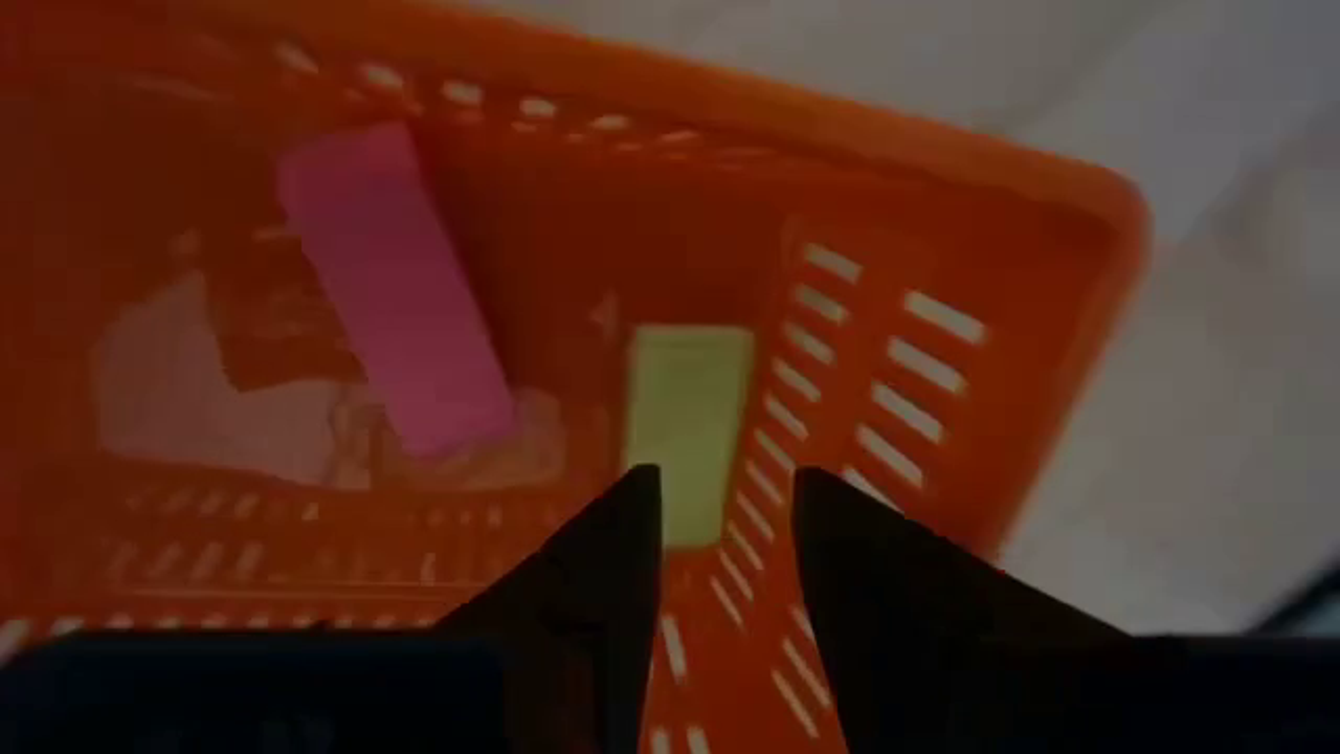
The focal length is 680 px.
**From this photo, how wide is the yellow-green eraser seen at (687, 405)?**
Roughly 2.2 cm.

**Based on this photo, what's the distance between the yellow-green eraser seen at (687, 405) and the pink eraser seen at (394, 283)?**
Roughly 5.5 cm.

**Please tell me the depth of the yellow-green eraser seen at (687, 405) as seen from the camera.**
Roughly 12.9 cm.

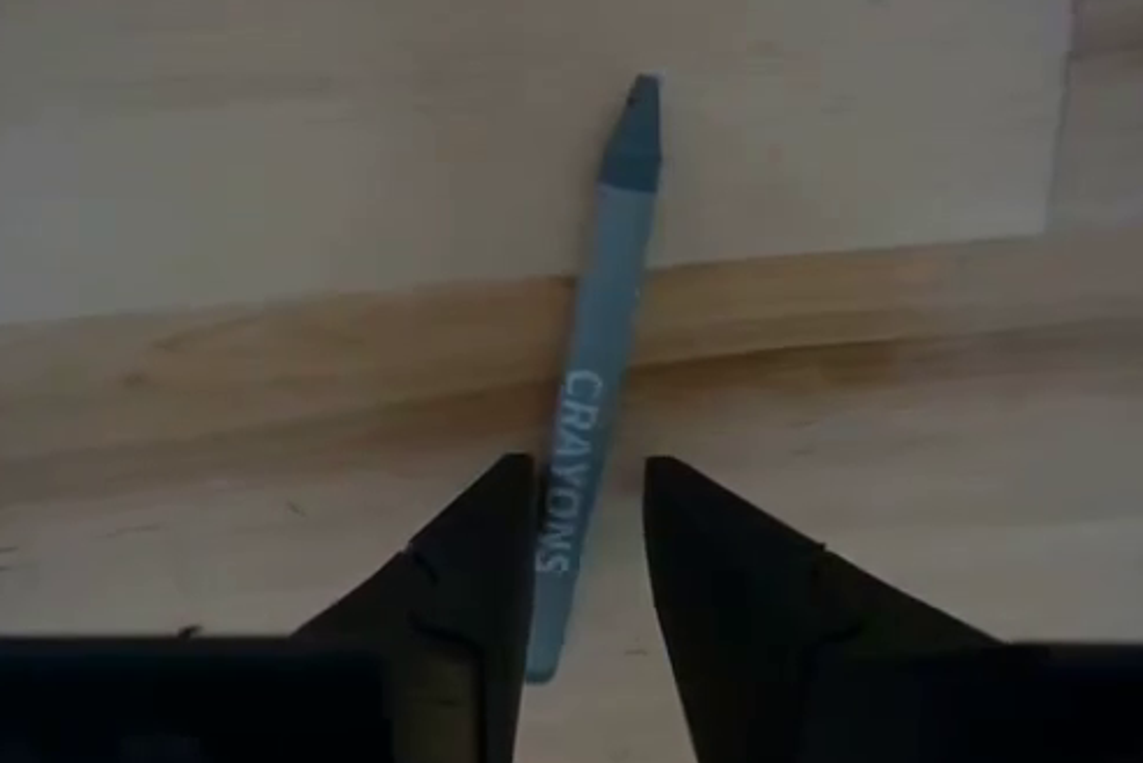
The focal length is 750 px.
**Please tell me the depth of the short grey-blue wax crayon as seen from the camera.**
Roughly 10.5 cm.

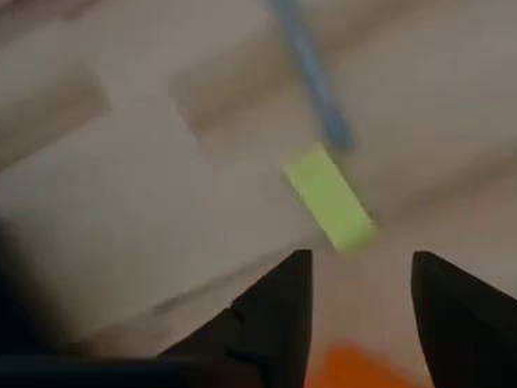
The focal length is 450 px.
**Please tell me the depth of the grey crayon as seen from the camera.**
Roughly 19.2 cm.

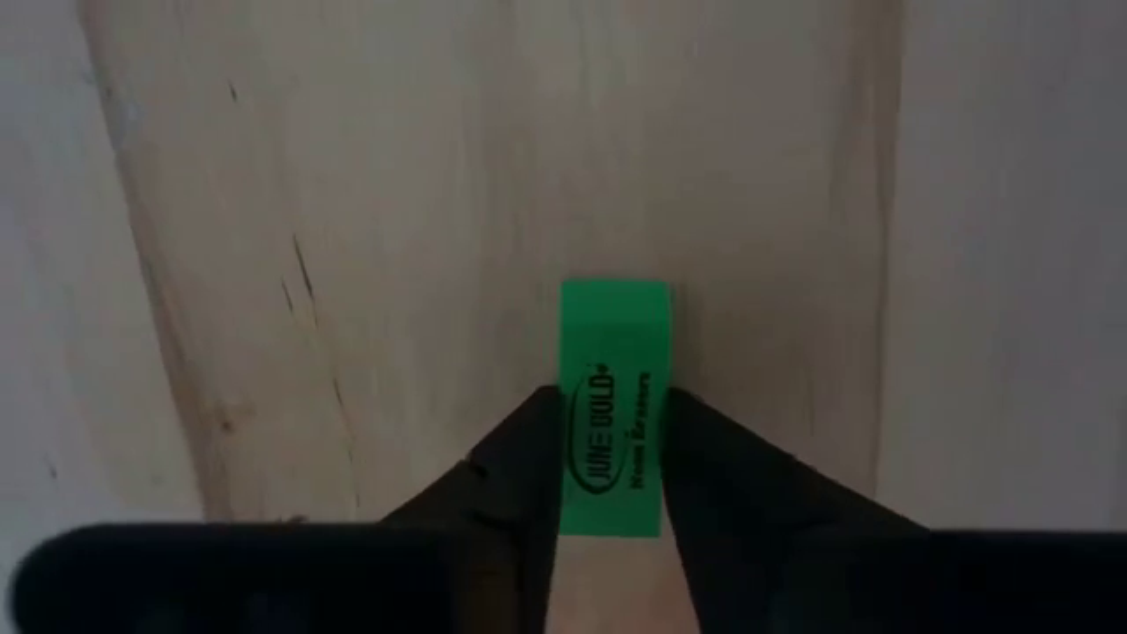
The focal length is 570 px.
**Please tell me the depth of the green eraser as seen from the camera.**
Roughly 9.4 cm.

